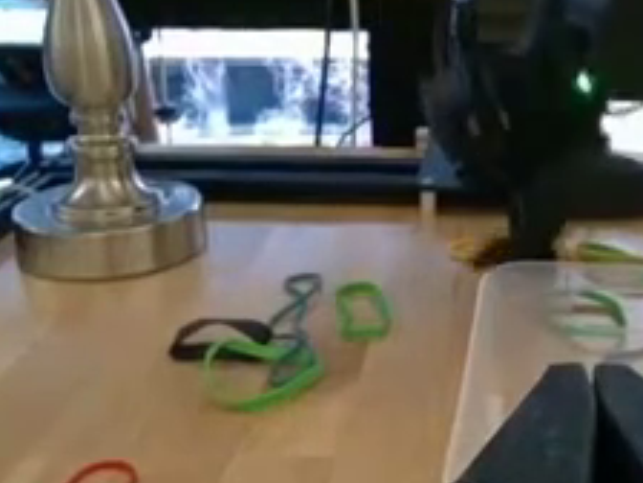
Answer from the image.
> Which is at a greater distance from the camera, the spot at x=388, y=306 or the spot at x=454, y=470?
The spot at x=388, y=306.
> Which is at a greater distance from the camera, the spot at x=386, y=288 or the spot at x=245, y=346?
The spot at x=386, y=288.
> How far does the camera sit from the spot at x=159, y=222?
0.654m.
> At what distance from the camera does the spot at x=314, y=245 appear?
0.691m.
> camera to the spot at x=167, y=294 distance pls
0.615m.
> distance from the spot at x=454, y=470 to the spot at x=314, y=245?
0.305m.
